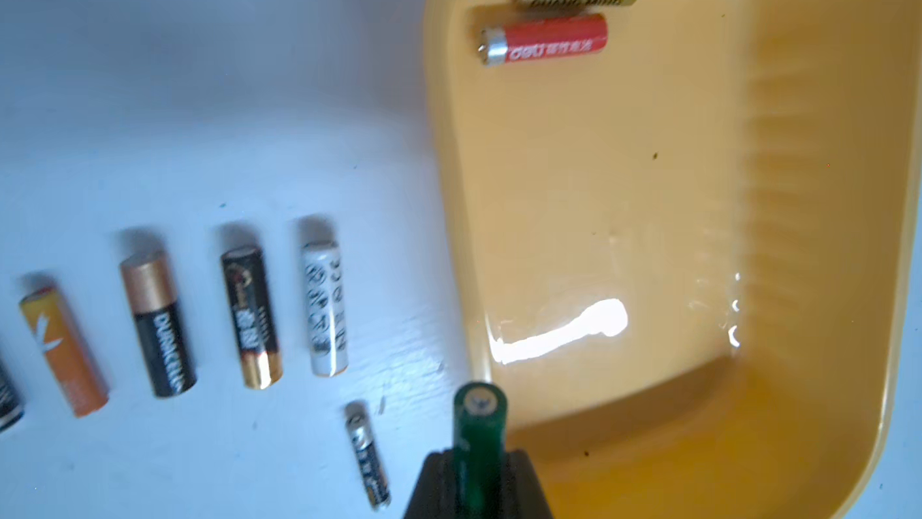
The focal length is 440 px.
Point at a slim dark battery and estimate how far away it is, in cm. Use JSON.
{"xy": [147, 271], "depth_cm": 14.8}
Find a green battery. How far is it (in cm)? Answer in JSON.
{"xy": [478, 399], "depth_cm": 8.2}
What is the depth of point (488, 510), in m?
0.085
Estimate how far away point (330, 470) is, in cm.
19.3
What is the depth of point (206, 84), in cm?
15.0
